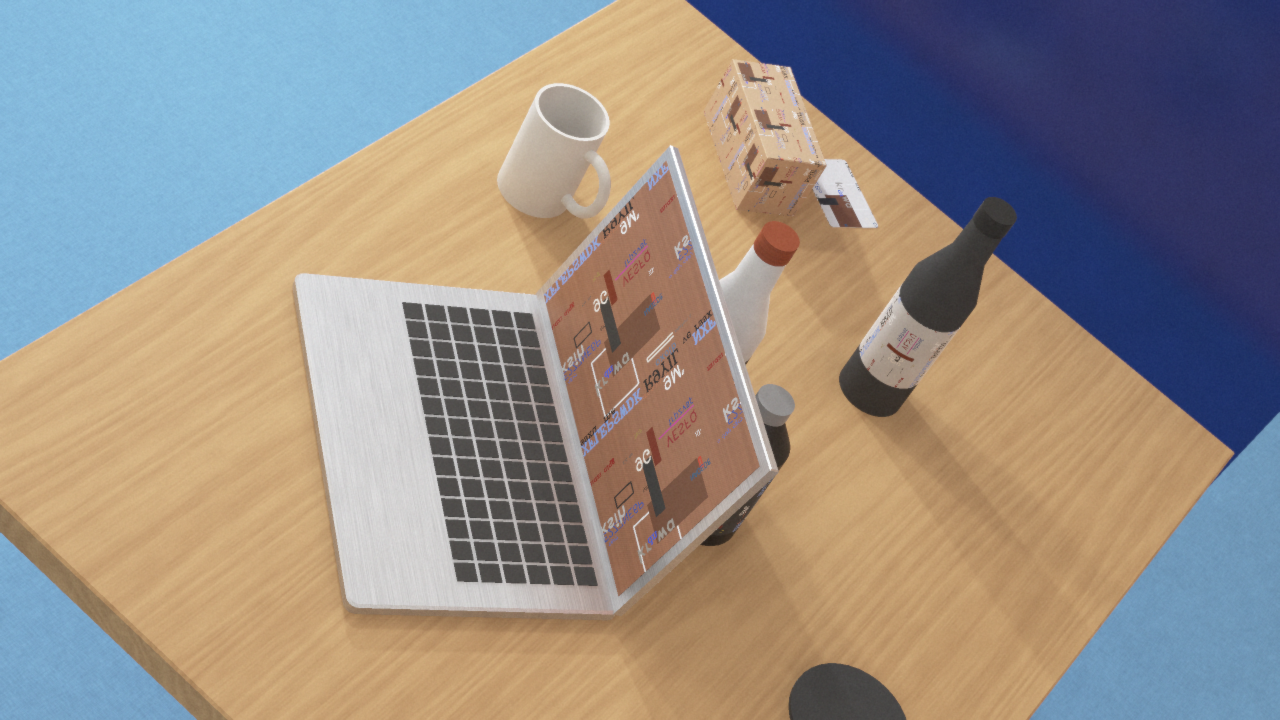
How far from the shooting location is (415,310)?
5.718 ft

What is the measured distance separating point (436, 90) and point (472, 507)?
152.9 centimetres

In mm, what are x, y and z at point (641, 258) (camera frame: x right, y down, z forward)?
(1, -78, 1698)

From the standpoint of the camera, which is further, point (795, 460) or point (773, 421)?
point (795, 460)

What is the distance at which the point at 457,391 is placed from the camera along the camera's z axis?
5.594 ft

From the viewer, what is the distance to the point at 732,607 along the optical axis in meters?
1.689

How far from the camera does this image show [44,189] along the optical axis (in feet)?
8.811

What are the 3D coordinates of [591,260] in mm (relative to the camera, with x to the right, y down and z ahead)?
(-39, -79, 1753)

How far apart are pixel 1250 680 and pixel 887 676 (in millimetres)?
1402

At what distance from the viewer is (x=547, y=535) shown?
164.7cm

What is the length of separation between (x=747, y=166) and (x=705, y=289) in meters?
0.377

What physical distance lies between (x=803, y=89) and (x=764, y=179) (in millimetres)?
326

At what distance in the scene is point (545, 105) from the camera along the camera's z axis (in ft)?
6.131

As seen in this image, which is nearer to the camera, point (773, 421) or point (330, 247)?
point (773, 421)

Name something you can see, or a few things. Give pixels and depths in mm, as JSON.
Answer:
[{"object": "box", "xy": [764, 138], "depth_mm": 1960}, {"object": "card", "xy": [842, 197], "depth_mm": 2062}]

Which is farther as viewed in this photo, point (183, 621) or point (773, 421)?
point (773, 421)

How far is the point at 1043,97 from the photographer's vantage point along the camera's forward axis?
2.110 m

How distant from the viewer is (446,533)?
161.3 centimetres
